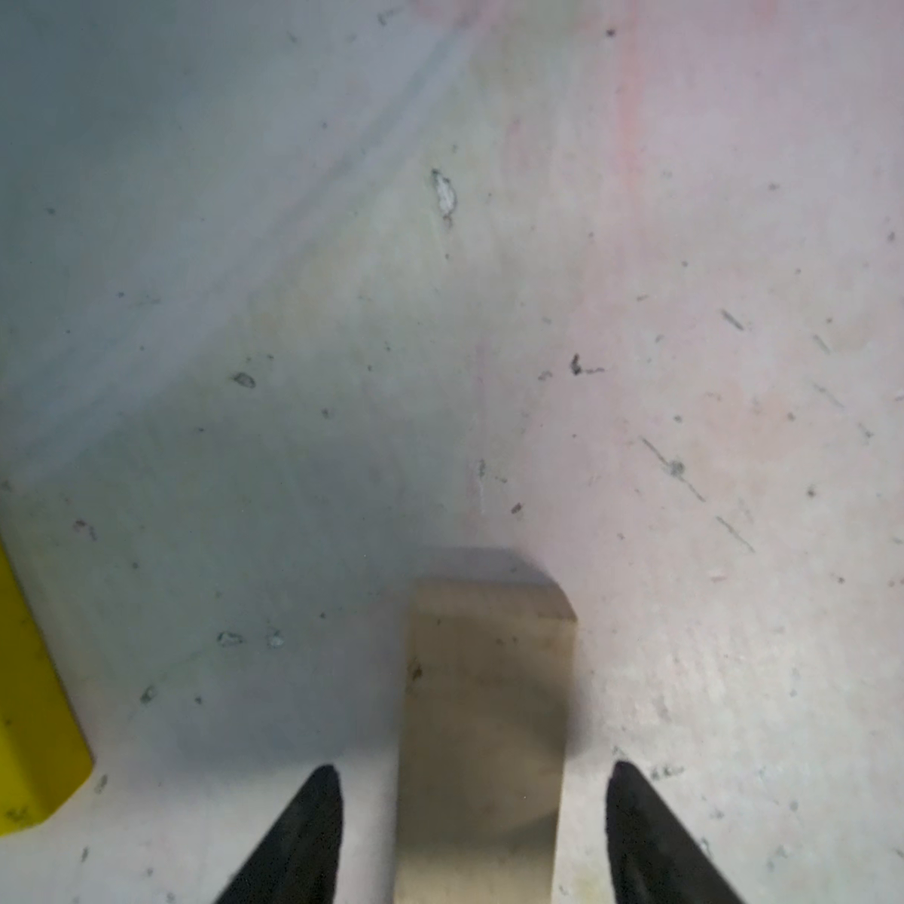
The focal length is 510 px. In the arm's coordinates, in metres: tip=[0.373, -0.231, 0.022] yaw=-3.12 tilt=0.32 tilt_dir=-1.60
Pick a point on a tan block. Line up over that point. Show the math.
Tan block: pixel (484, 706)
Going straight down, the gripper lands at: (473, 771)
Offset right in the picture: about 0.001 m
Offset up in the picture: about 0.017 m
Picture right, in the arm's axes = (cos(yaw), sin(yaw)) = (cos(-3.12), sin(-3.12)) = (-1.000, -0.022)
Picture up, in the arm's axes = (-sin(yaw), cos(yaw)) = (0.022, -1.000)
Move = offset right * picture right + offset up * picture up = 0.001 * (-1.000, -0.022) + 0.017 * (0.022, -1.000) = (-0.001, -0.017) m
Goal = tip + move = (0.373, -0.231) + (-0.001, -0.017) = (0.372, -0.248) m
Distance to move = sqrt((-0.001)^2 + (-0.017)^2) = 0.017 m
Lined up already (within 0.02 m)? 0.017 < 0.02, so yes
